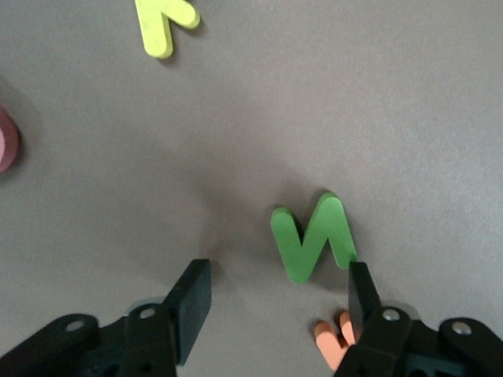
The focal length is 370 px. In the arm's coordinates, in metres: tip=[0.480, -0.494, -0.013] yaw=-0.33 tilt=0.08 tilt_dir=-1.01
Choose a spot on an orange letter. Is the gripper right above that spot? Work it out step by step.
Orange letter: pixel (331, 343)
Going straight down, the gripper lands at: (277, 291)
Gap right in the image ≈ 0.022 m
Gap up in the image ≈ -0.018 m
Image right, in the arm's axes = (cos(yaw), sin(yaw)) = (cos(-0.33), sin(-0.33)) = (0.946, -0.324)
Image up, in the arm's axes = (-sin(yaw), cos(yaw)) = (0.324, 0.946)
Move = gap right × image right + gap up × image up = 0.022 × (0.946, -0.324) + (-0.018) × (0.324, 0.946) = (0.015, -0.024) m
Goal = tip + move = (0.480, -0.494) + (0.015, -0.024) = (0.495, -0.518) m
Length of the move = √(0.015² + (-0.024)²) = 0.028 m
Lined up (within 0.02 m)? 0.028 ≥ 0.02, so no
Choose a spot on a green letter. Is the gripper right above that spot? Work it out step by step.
Green letter: pixel (313, 238)
Going straight down, the gripper lands at: (277, 291)
Gap right in the image ≈ 0.015 m
Gap up in the image ≈ 0.030 m
Image right, in the arm's axes = (cos(yaw), sin(yaw)) = (cos(-0.33), sin(-0.33)) = (0.946, -0.324)
Image up, in the arm's axes = (-sin(yaw), cos(yaw)) = (0.324, 0.946)
Move = gap right × image right + gap up × image up = 0.015 × (0.946, -0.324) + 0.030 × (0.324, 0.946) = (0.024, 0.024) m
Goal = tip + move = (0.480, -0.494) + (0.024, 0.024) = (0.504, -0.470) m
Length of the move = √(0.024² + 0.024²) = 0.034 m
Lined up (within 0.02 m)? 0.034 ≥ 0.02, so no
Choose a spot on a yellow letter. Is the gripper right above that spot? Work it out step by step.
Yellow letter: pixel (162, 5)
Going straight down, the gripper lands at: (277, 291)
Gap right in the image ≈ -0.039 m
Gap up in the image ≈ 0.119 m
Image right, in the arm's axes = (cos(yaw), sin(yaw)) = (cos(-0.33), sin(-0.33)) = (0.946, -0.324)
Image up, in the arm's axes = (-sin(yaw), cos(yaw)) = (0.324, 0.946)
Move = gap right × image right + gap up × image up = -0.039 × (0.946, -0.324) + 0.119 × (0.324, 0.946) = (0.002, 0.125) m
Goal = tip + move = (0.480, -0.494) + (0.002, 0.125) = (0.482, -0.369) m
Length of the move = √(0.002² + 0.125²) = 0.125 m
Lined up (within 0.02 m)? 0.125 ≥ 0.02, so no
